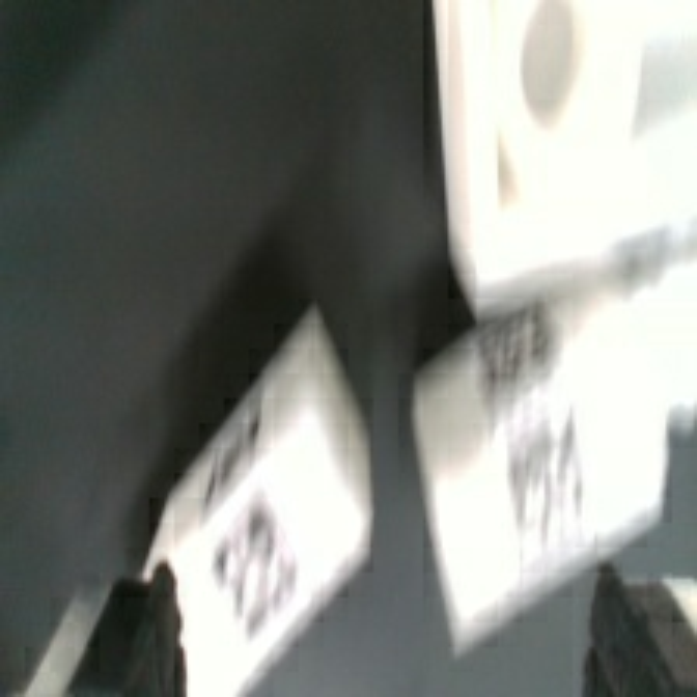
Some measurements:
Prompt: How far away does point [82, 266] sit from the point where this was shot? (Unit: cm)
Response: The camera is 15.3 centimetres from point [82, 266].

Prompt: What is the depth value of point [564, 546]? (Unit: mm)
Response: I'd estimate 140 millimetres.

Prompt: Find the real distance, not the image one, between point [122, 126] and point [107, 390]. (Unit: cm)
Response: Approximately 4.9 centimetres.

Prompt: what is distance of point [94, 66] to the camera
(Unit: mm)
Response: That's 142 millimetres.

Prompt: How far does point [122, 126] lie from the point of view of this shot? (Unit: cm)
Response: Roughly 14.6 centimetres from the viewpoint.

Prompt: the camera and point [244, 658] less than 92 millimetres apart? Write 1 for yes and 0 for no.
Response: 0

